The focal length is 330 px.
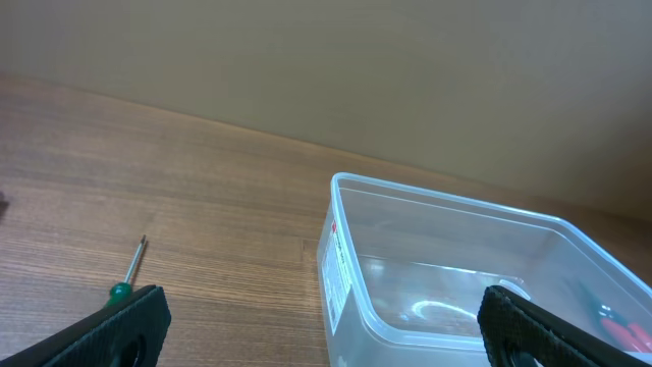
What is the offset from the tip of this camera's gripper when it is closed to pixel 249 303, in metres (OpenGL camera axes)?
(-0.067, -0.070, -0.193)

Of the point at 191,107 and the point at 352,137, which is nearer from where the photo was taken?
the point at 191,107

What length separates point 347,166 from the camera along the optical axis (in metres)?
0.587

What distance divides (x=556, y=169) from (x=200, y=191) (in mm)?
736

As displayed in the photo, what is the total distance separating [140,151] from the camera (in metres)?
0.436

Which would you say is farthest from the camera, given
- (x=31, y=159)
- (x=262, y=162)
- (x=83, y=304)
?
(x=262, y=162)

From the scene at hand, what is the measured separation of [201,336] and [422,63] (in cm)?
52.5

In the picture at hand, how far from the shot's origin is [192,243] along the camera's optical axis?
12.91 inches

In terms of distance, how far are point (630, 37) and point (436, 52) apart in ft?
1.164

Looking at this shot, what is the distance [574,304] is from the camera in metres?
0.373

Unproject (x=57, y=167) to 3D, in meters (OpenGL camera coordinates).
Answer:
(-0.298, 0.019, -0.362)

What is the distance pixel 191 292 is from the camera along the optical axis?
0.921ft

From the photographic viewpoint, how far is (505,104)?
627mm

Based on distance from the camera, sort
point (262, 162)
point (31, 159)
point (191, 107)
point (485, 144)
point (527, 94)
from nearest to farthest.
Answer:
point (31, 159)
point (262, 162)
point (191, 107)
point (527, 94)
point (485, 144)

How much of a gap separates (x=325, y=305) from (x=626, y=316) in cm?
29.9

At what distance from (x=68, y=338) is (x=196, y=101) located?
557mm

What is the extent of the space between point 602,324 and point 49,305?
19.74 inches

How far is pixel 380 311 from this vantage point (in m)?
0.325

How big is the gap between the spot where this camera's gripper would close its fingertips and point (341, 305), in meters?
0.161

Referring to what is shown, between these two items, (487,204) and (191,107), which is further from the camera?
(191,107)

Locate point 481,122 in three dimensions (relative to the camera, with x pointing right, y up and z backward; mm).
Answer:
(301, 121, -643)

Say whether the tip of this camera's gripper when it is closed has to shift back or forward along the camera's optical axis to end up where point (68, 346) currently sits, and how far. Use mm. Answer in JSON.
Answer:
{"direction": "back", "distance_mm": 35}

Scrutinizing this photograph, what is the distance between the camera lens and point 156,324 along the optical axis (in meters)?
0.089

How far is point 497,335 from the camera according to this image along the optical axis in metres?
0.086

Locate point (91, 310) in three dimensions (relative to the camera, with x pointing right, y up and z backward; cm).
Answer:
(-17.5, -9.3, -24.3)

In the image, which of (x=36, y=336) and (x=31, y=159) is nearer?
(x=36, y=336)

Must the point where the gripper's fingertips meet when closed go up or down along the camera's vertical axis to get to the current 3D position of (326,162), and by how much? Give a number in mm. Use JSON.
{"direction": "up", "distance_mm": 72}
